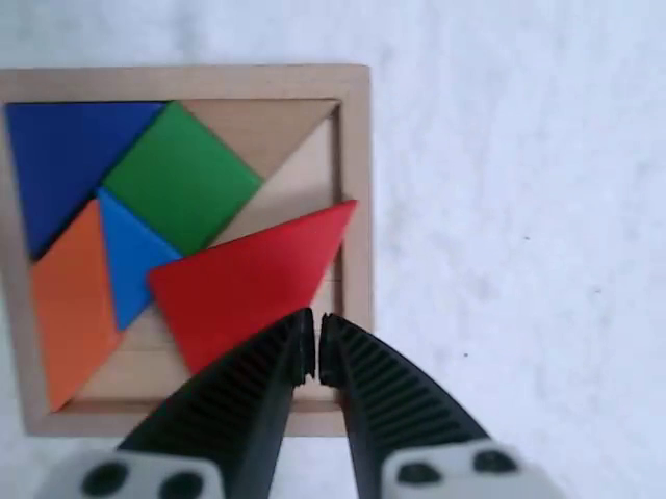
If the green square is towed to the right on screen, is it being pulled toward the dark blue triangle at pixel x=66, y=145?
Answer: no
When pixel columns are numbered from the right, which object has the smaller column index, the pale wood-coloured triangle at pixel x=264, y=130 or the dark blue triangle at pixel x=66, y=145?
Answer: the pale wood-coloured triangle
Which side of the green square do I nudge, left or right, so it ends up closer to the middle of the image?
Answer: left
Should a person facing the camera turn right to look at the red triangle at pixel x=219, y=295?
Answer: yes
